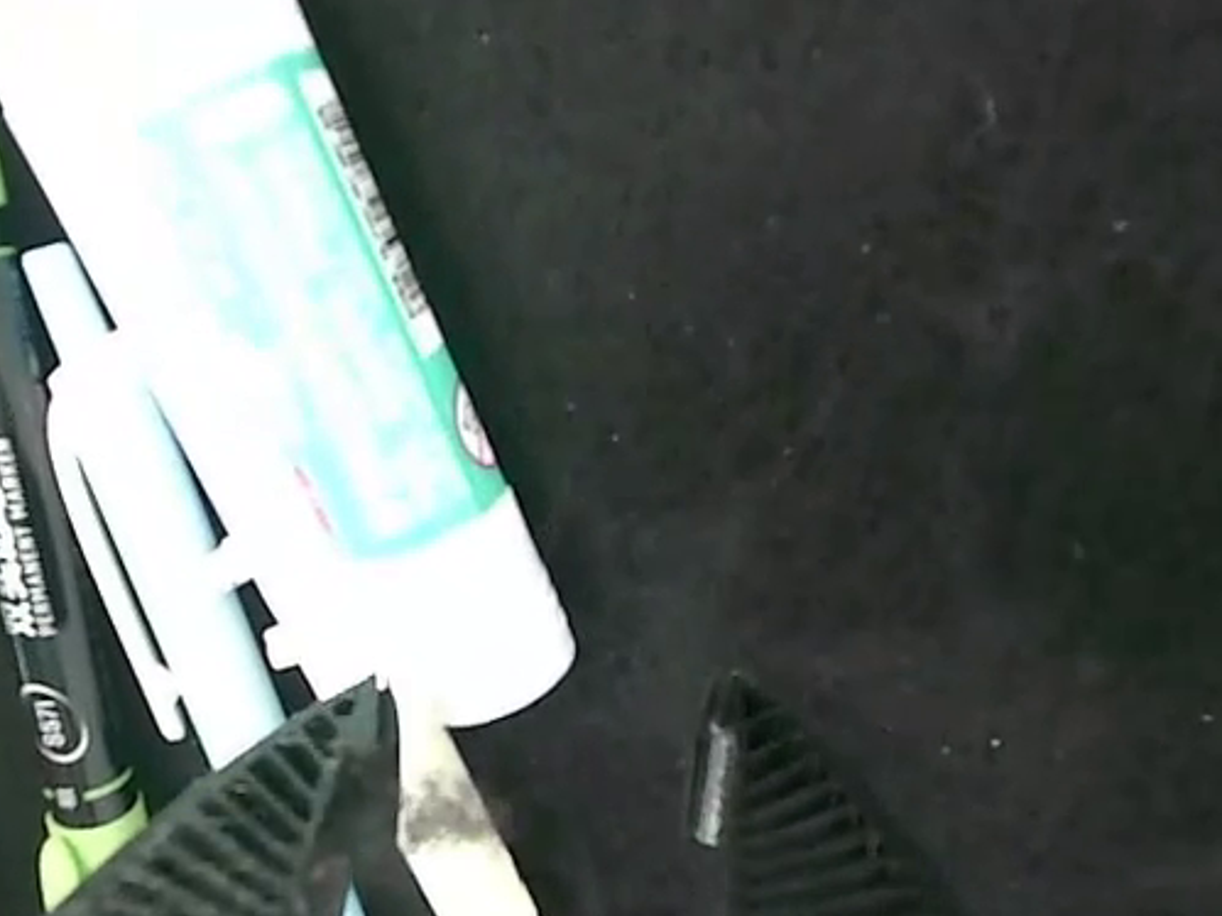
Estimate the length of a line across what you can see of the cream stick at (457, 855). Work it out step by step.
True size: about 1.3 cm
Edge pixels: (414, 877), (500, 835)
Apparent size = sqrt((500 - 414)^2 + (877 - 835)^2) = 96 px
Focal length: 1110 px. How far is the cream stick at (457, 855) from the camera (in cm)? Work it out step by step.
Distance from the camera = focal length * true size / apparent size = 1110 * 1.3 / 96 = 15.0 cm
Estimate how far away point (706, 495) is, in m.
0.13
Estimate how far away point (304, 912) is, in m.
0.10
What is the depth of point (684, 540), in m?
0.13
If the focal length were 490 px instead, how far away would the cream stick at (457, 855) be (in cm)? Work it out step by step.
Distance from the camera = focal length * true size / apparent size = 490 * 1.3 / 96 = 6.6 cm
